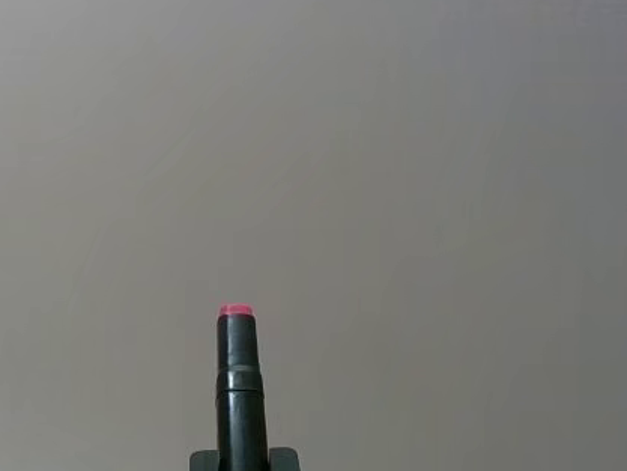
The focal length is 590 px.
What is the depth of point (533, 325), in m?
0.255
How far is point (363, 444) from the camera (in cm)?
30.7
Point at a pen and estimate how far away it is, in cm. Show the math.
Pixel: (236, 410)
Opposite edges: (218, 447), (266, 445)
Size in pixels = sqrt((266 - 218)**2 + (447 - 445)**2) = 48 px
True size ~ 1.2 cm
Distance = focal length * true size / size in pixels = 590 * 1.2 / 48 = 14.8 cm
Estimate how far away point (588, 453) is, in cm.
24.9
